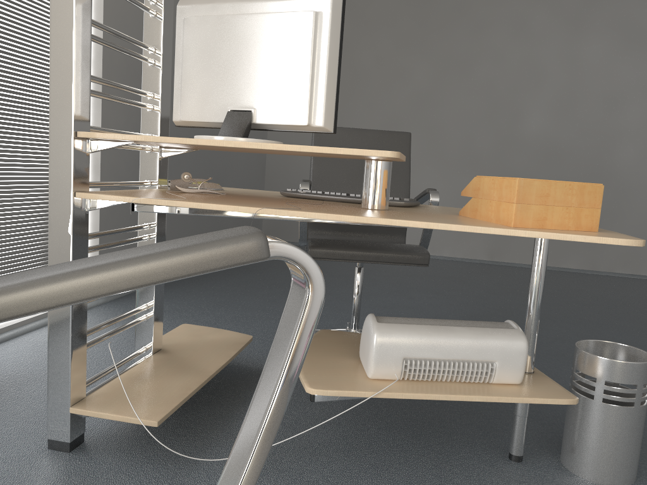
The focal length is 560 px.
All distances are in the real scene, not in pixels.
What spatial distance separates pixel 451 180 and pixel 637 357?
4166mm

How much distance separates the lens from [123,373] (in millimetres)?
1870

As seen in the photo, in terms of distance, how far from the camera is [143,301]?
6.53 feet

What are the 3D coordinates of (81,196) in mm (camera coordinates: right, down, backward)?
(-634, -121, -1465)

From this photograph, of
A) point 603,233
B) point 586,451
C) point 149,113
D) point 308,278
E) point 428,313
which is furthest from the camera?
point 428,313

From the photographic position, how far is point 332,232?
2.69 meters

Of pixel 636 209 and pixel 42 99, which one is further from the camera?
pixel 636 209

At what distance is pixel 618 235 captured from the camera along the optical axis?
1.31m

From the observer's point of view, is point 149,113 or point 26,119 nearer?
point 149,113

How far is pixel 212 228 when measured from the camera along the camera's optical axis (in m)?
4.74

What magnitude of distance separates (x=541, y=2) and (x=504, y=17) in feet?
1.19

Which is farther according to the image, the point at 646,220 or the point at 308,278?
the point at 646,220

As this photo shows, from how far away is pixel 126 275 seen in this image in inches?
14.6

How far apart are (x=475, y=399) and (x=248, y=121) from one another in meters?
0.95

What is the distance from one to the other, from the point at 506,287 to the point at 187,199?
3.56 metres

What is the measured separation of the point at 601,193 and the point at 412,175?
177 inches

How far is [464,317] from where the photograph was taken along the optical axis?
11.2ft

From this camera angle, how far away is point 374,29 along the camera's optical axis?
569cm

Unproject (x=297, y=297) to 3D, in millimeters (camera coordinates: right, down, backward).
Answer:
(-21, 44, -451)

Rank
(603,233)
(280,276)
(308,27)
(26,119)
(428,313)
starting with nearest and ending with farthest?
(603,233) → (308,27) → (26,119) → (428,313) → (280,276)

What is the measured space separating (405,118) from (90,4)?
4550mm

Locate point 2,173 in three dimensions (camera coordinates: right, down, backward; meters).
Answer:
(-1.41, -0.30, -2.46)

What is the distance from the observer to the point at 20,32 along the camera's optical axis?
2489 millimetres
